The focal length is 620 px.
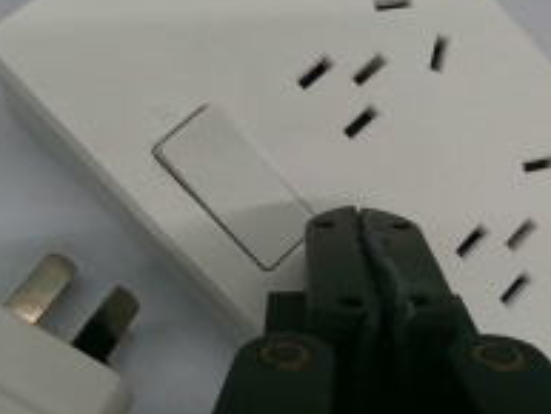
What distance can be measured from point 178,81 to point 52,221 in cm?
4.0

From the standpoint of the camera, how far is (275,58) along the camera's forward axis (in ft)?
0.39

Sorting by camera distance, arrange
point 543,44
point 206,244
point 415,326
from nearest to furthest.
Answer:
point 415,326 < point 206,244 < point 543,44

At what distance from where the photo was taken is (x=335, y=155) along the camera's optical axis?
116mm

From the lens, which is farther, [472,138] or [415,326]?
[472,138]

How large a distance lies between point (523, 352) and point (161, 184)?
6.6 centimetres

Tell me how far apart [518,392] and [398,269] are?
0.02 m

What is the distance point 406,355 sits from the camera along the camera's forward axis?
2.95 inches

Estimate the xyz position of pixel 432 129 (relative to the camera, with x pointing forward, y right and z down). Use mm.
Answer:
(121, 31, -15)

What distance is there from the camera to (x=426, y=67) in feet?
0.41

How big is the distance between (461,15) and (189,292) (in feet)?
0.26

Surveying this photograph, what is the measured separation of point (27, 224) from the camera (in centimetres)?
12.7

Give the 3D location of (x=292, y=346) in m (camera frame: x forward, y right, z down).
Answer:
(0.071, 0.002, 0.016)

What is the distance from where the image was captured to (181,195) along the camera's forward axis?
0.11 meters

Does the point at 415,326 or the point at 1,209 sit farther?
the point at 1,209

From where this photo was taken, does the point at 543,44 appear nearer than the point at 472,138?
No

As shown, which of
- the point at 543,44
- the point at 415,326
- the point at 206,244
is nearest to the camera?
the point at 415,326

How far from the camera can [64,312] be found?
0.12 metres

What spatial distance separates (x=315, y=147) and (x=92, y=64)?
0.04 m

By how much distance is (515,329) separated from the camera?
4.51 inches

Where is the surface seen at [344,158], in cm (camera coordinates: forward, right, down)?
(11.6, 1.3, -0.9)

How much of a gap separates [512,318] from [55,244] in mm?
92

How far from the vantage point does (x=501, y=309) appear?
11.5cm
